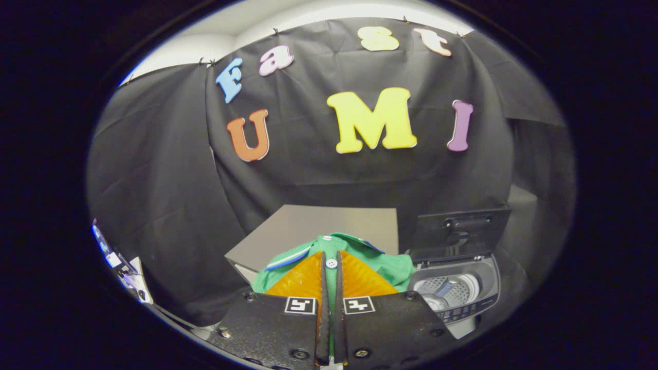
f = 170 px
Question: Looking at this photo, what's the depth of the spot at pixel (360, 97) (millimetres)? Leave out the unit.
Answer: 606

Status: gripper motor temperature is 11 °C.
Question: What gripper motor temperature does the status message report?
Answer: 11 °C

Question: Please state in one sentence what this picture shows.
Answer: A gripper with orange fingers holds a green garment near an open top-loading washing machine, in front of a black curtain decorated with colourful letters.

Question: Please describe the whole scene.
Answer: The photo is a wide, circular fisheye view from a gripper whose orange fingers are closed on a piece of green clothing. A grey box-like surface stands ahead, with an open washing machine to its right. Behind them hangs a black curtain bearing large colourful letters that spell "Fast UMI".

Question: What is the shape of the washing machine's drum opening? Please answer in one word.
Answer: Round

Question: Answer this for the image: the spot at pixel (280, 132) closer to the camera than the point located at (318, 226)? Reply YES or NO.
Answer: NO

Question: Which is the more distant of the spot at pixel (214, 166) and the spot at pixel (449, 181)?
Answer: spot at pixel (214, 166)

